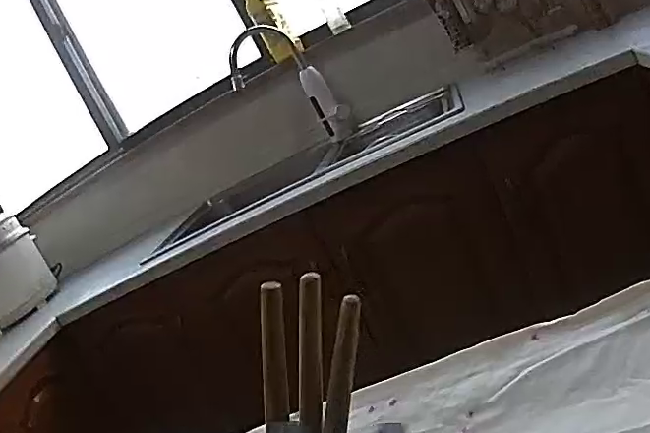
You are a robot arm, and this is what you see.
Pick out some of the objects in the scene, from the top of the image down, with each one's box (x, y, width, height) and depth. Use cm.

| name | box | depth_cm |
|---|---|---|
| chrome faucet | [229, 24, 125, 116] | 152.9 |
| stainless steel sink | [150, 85, 312, 172] | 136.9 |

